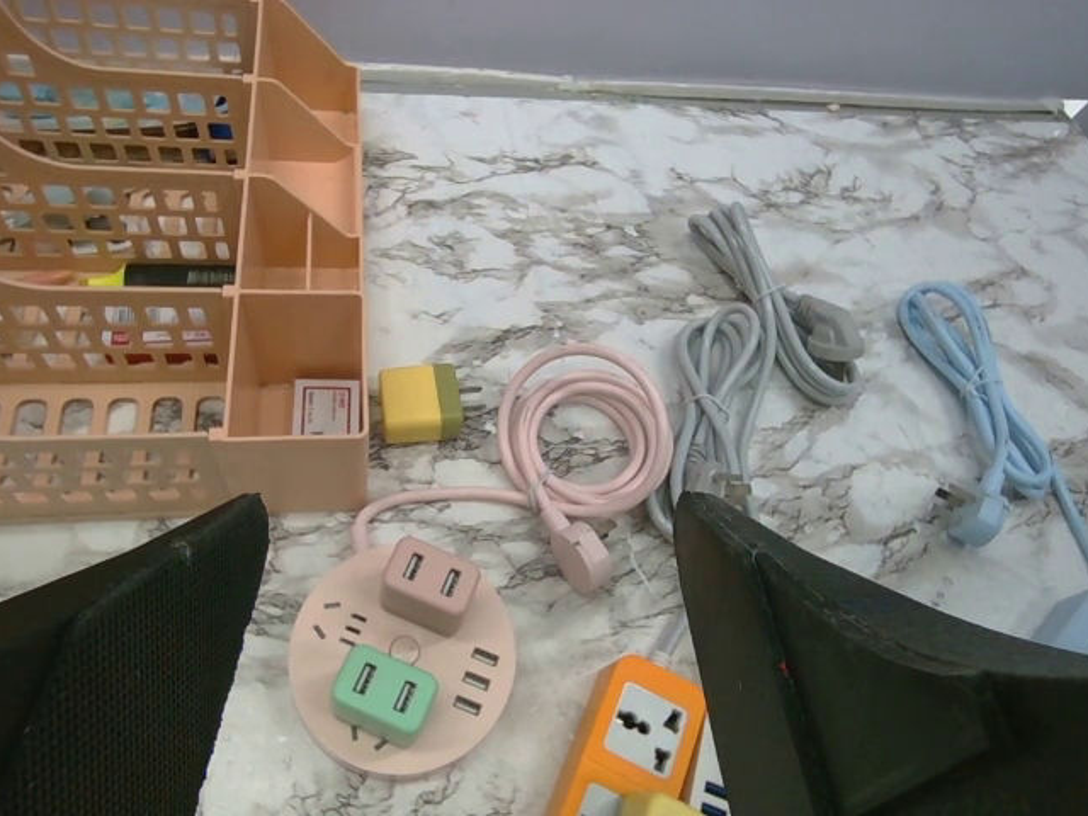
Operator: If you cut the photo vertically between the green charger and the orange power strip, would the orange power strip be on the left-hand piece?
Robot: no
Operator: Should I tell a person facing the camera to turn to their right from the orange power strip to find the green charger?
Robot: yes
